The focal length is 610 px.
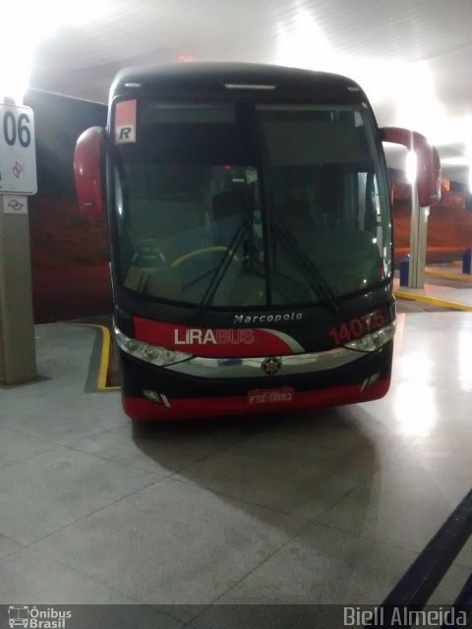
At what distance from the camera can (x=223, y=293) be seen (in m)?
4.85

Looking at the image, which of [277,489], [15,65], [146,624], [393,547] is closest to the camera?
[146,624]

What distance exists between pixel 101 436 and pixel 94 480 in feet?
3.02

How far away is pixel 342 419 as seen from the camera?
19.1 ft

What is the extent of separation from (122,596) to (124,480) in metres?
1.43

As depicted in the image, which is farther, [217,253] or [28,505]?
[217,253]

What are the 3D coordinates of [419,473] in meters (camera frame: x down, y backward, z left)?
(1.20, -4.60, -1.38)

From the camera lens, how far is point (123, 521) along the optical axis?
390cm

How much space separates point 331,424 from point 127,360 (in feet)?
6.66

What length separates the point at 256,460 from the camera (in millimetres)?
4891

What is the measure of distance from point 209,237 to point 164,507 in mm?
2121

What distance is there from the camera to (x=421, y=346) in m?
9.20

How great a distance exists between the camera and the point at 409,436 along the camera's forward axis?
5367mm

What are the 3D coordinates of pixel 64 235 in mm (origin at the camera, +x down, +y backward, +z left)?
(-7842, -60438, 16999)

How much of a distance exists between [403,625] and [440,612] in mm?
994

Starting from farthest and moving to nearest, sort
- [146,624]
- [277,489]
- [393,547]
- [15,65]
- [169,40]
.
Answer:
1. [169,40]
2. [15,65]
3. [277,489]
4. [393,547]
5. [146,624]

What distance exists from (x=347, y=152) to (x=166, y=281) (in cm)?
190

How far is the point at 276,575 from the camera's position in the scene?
3293 mm

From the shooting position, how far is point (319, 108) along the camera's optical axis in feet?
17.0

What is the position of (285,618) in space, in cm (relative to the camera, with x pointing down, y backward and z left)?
(147, -296, -24)

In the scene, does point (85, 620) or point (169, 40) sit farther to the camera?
point (169, 40)

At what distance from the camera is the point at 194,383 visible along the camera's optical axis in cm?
482
